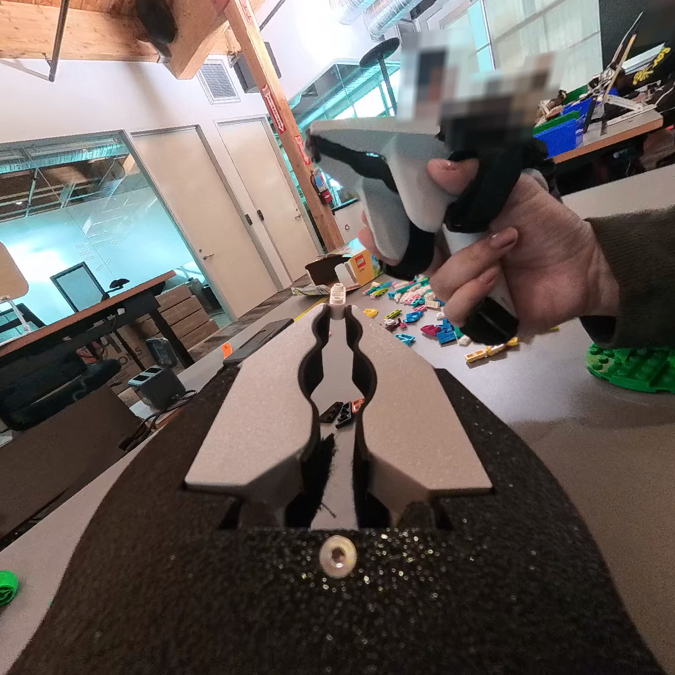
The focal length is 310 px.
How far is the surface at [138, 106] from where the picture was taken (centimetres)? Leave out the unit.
354.5
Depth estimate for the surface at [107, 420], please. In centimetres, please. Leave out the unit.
44.9
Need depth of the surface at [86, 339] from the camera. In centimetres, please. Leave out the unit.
140.8
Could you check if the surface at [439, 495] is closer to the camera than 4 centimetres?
No.
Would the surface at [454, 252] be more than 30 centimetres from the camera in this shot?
No.
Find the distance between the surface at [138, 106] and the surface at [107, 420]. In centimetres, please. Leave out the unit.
453.5
